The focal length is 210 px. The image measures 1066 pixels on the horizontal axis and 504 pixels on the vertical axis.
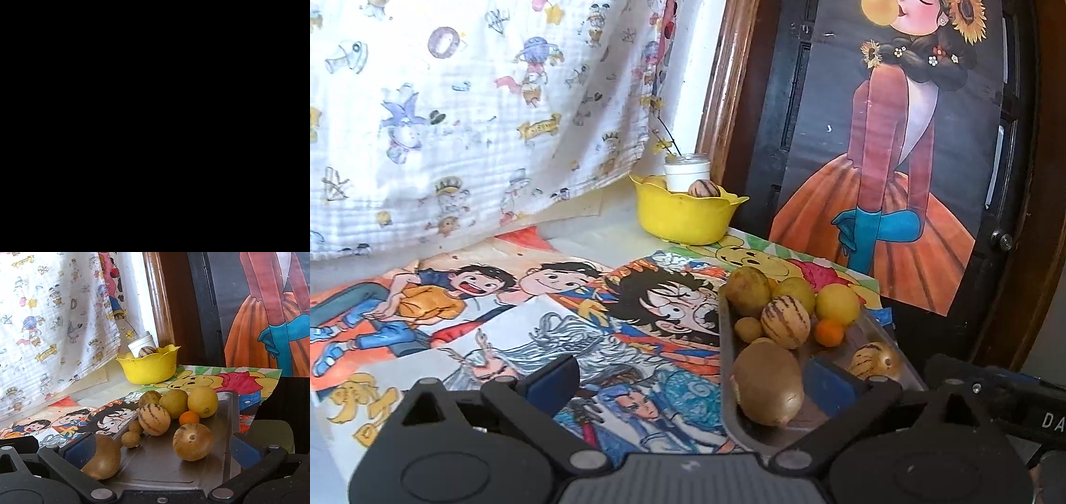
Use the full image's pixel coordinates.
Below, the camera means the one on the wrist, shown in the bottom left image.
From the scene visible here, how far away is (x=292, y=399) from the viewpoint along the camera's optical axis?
0.717 metres

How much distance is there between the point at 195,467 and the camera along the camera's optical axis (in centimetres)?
22.5

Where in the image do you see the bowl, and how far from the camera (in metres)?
(149, 367), 0.598 metres

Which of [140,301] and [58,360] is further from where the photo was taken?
[140,301]

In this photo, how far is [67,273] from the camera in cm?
52.1

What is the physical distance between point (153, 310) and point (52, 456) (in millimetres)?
748

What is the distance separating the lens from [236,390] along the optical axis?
0.472 meters

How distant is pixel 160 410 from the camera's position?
32.4cm

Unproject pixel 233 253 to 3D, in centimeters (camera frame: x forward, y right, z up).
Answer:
(69.5, 31.6, 51.6)

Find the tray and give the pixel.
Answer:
(229,415)

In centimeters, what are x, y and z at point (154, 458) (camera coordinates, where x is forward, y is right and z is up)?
(26.7, -0.1, -11.0)

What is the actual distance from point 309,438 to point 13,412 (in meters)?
1.096

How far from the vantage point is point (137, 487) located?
8.44 inches

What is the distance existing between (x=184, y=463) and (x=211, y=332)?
2.425 feet

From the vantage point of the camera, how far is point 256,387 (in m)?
0.460

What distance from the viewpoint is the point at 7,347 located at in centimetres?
41.4

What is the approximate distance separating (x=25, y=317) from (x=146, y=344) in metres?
0.362

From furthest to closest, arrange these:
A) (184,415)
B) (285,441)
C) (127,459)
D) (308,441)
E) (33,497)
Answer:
(308,441)
(285,441)
(184,415)
(127,459)
(33,497)

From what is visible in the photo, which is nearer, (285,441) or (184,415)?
(184,415)
